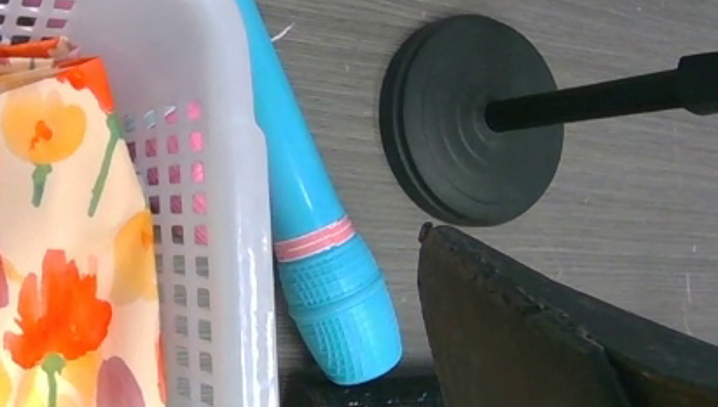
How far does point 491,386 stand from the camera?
4.66 inches

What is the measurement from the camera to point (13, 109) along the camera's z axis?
0.219 meters

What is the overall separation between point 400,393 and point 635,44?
0.273 meters

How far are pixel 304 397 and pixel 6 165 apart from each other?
17.7 cm

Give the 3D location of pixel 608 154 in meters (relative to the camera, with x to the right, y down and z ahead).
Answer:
(0.143, -0.030, 0.480)

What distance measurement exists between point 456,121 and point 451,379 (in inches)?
10.66

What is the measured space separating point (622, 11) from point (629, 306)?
0.581 ft

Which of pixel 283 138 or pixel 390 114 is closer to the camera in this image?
pixel 283 138

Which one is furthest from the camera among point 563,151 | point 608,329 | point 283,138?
point 563,151

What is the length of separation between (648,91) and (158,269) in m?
0.207

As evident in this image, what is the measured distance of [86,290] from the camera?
0.243 m

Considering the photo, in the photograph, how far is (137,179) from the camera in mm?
245

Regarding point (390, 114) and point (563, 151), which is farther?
point (563, 151)

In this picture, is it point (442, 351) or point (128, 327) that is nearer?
point (442, 351)

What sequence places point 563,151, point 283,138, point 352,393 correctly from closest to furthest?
point 283,138
point 352,393
point 563,151

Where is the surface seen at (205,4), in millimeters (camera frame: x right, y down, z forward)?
(-48, -62, 229)

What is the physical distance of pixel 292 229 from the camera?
327 millimetres

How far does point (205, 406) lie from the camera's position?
24.2 centimetres

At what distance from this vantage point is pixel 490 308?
0.118 meters

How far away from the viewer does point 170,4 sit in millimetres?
229

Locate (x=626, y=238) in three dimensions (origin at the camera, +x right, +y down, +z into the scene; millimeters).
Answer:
(153, 19, 486)

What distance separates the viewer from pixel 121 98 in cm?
26.7

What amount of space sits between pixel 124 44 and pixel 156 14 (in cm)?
2.1
